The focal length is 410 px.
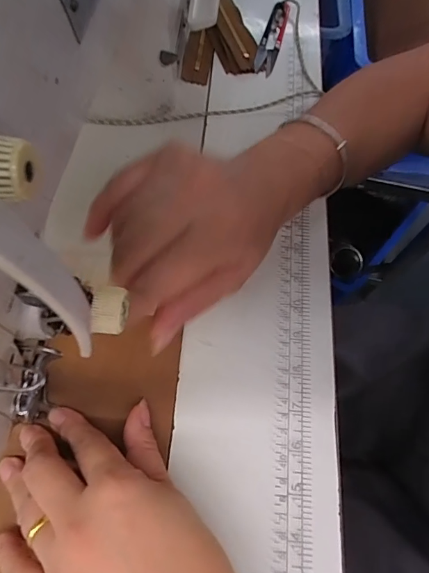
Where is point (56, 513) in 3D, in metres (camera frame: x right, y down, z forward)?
(-0.077, 0.111, 0.200)

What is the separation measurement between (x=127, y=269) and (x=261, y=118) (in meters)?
0.249

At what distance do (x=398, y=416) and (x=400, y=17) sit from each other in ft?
1.950

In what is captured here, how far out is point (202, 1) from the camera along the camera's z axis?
13.05 inches

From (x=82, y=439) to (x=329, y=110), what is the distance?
0.297 meters

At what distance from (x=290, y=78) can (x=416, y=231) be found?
52.0 cm

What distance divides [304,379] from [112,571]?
0.535 ft

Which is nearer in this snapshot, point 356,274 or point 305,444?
point 305,444

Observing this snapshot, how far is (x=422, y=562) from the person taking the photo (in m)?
0.318

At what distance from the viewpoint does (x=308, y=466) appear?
26.5 cm

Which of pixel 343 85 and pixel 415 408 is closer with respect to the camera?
pixel 343 85

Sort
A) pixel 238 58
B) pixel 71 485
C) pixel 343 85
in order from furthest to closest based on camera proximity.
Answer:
pixel 238 58, pixel 343 85, pixel 71 485

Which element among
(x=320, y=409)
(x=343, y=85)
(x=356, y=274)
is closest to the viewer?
(x=320, y=409)

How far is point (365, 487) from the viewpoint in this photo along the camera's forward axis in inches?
15.22

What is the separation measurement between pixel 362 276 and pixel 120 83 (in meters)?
0.595

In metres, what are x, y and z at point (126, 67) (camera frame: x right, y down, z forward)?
(-0.070, -0.173, 0.321)

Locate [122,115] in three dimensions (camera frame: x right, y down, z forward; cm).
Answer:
(-8.3, -15.4, 36.5)

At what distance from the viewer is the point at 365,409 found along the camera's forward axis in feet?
1.427

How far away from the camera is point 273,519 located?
0.253 meters

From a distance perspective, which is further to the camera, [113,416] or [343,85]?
[343,85]

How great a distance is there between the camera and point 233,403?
27.8 centimetres

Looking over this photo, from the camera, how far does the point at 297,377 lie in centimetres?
28.8

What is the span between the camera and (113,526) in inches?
7.48
